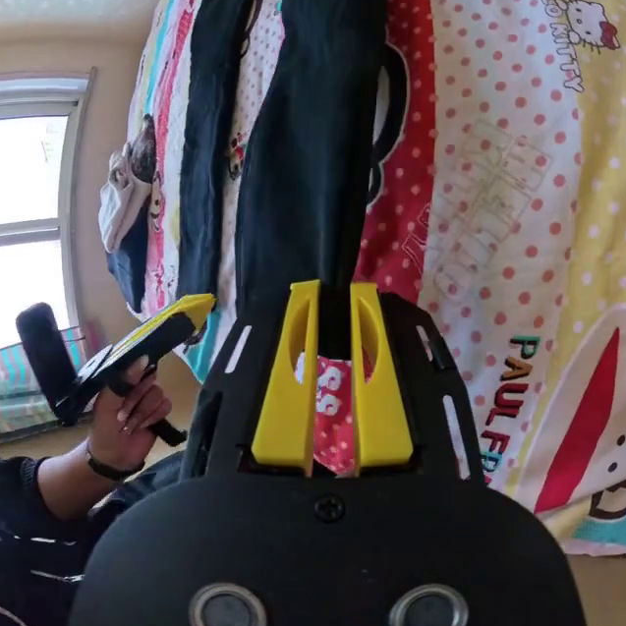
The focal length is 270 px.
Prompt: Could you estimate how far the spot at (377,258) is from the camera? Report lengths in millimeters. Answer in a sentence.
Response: The distance between the lens and the spot at (377,258) is 219 mm.

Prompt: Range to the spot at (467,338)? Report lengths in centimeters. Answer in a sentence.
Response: The spot at (467,338) appears at a camera distance of 17.2 cm.

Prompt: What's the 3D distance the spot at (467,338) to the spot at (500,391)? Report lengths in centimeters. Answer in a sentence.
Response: The real-world distance between the spot at (467,338) and the spot at (500,391) is approximately 4.4 cm.

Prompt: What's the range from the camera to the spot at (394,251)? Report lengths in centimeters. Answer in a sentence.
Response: The range from the camera to the spot at (394,251) is 20.8 cm.

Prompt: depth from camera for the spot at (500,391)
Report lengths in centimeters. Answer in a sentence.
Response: From where the picture was taken, the spot at (500,391) is about 15.6 cm away.

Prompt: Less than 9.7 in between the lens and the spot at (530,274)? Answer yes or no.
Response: Yes

